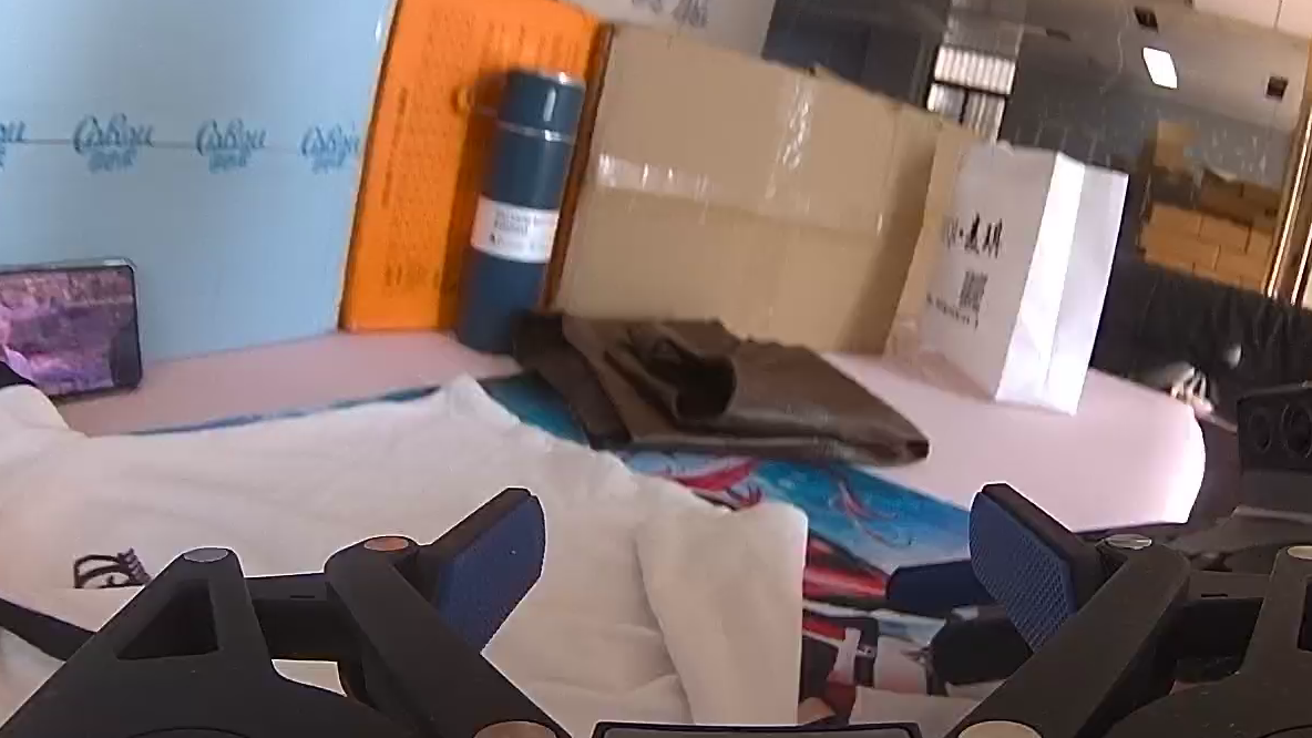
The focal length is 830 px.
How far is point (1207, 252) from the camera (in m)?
4.486
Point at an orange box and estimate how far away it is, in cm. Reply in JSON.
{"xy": [465, 28], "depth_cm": 60.3}
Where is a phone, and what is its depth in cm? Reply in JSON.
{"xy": [52, 323], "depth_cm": 33.3}
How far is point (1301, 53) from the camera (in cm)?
446.0
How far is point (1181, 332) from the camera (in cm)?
183.2
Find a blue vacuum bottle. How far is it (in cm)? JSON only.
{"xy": [539, 103], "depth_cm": 60.5}
